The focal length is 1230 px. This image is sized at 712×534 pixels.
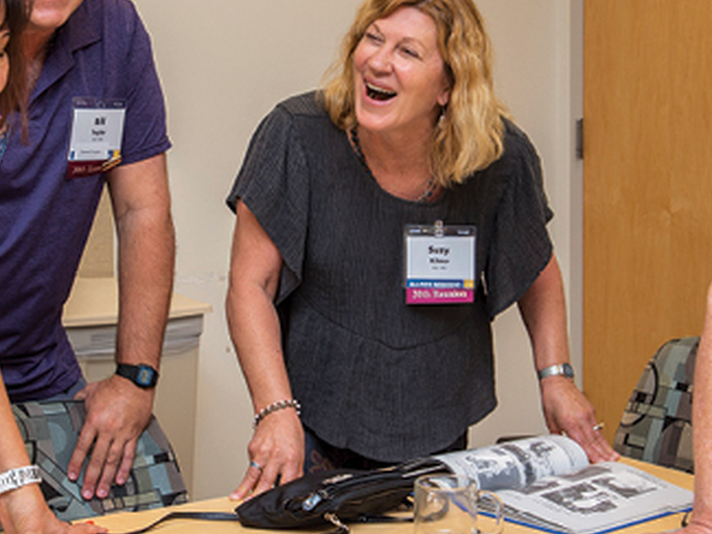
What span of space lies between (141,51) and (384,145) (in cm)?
52

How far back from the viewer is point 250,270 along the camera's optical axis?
2371 millimetres

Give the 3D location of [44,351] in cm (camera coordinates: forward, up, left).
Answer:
(235, -16, 60)

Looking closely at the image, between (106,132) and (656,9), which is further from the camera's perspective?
(656,9)

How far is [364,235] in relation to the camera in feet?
7.84

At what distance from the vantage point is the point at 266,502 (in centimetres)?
175

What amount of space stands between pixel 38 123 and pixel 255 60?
173 cm

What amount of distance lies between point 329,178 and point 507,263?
0.40 meters

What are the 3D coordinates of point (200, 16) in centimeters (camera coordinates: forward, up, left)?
(378, 77, 48)

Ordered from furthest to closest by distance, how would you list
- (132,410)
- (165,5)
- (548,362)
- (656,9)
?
(656,9) > (165,5) > (548,362) > (132,410)

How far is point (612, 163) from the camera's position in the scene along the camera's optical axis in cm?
456

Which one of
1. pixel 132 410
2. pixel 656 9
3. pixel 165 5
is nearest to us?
pixel 132 410

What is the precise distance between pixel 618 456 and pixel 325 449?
0.56 metres

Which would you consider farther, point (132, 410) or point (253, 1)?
point (253, 1)

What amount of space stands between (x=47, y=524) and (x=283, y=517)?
1.07 feet

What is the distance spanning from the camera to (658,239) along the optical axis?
14.4 ft

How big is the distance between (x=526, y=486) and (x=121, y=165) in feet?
3.33

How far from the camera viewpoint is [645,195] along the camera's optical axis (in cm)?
444

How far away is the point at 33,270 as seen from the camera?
229 centimetres

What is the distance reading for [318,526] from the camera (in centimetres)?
173

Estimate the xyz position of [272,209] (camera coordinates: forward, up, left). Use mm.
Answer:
(2355, 111, 160)

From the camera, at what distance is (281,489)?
176 centimetres

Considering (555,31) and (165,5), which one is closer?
(165,5)
